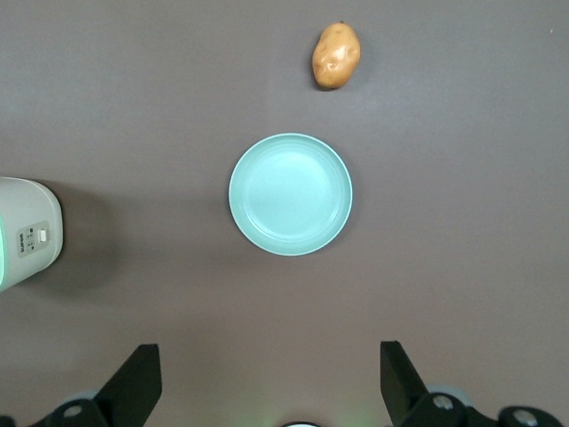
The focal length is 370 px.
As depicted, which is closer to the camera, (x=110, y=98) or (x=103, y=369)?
(x=110, y=98)

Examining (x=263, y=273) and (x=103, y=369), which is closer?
(x=263, y=273)

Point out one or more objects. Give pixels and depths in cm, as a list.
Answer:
- mint-green plate [290, 194]: 61.3 cm
- potato [336, 55]: 53.0 cm

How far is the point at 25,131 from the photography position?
24.73 inches

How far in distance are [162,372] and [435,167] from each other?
608 millimetres

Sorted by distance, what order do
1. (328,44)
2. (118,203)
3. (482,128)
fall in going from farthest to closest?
(118,203) > (482,128) > (328,44)

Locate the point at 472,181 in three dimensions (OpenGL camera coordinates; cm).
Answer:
(31.1, 5.3, -60.3)

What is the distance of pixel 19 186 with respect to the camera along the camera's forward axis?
577 millimetres

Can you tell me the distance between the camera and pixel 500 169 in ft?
1.96

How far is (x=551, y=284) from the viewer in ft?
2.06

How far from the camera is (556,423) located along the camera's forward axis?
0.272ft

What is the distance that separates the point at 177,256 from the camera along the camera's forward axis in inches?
25.73

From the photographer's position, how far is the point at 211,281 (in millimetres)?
659

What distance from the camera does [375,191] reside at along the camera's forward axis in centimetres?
61.4

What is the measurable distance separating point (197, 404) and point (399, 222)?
1.645 feet

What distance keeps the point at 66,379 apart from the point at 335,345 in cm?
50.7

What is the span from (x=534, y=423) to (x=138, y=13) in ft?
2.23

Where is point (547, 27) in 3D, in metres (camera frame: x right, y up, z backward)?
(0.406, 0.287, -0.554)
